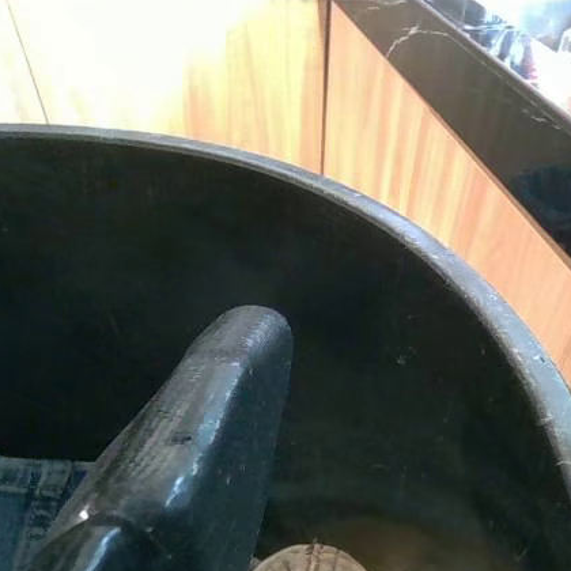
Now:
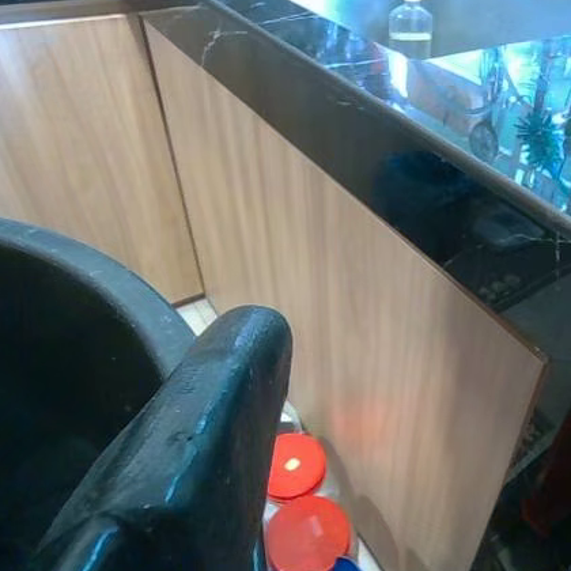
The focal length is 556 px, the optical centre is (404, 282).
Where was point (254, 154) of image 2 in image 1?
[415, 146]
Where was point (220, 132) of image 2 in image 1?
[383, 119]
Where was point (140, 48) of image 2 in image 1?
[321, 28]
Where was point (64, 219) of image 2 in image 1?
hidden
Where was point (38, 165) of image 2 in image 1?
[211, 119]
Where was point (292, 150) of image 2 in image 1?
[460, 150]
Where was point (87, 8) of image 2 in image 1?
out of view
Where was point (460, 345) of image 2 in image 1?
out of view
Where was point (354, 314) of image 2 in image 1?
hidden
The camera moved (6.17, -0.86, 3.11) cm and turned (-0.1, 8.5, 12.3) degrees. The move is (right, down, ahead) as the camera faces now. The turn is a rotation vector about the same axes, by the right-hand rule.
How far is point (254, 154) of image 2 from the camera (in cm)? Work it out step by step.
In image 1: (415, 146)
Lens distortion: small
Corrected for the turn = (415, 146) rotated by (0.1, -8.5, -12.3) degrees = (303, 153)
Disparity in x = 303 - 254 = 49 px
Pixels from centre = 303 - 404 = -101 px
Depth = (focal length × move right - pixels from centre × move ahead) / disparity = (556 × 6.17 - (-101) × 3.11) / 49 = (3430.52 - (-314.11)) / 49 = 3744.63 / 49 = 76.4 cm
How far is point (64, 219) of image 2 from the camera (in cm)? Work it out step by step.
In image 1: hidden, so can't triangulate
Depth ≈ 109.7 cm
